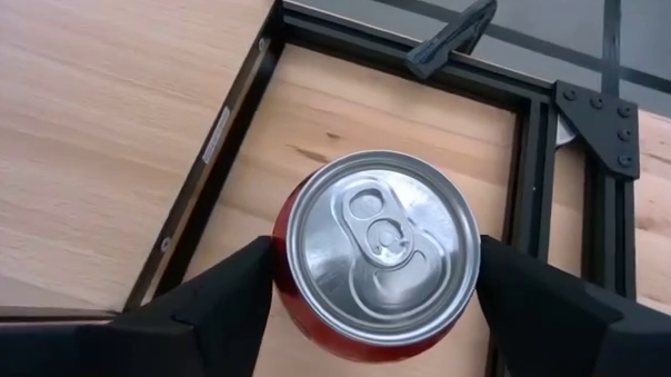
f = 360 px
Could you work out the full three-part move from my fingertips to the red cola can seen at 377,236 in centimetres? Move the gripper 0.2 cm left, 1.0 cm up and 1.0 cm back.
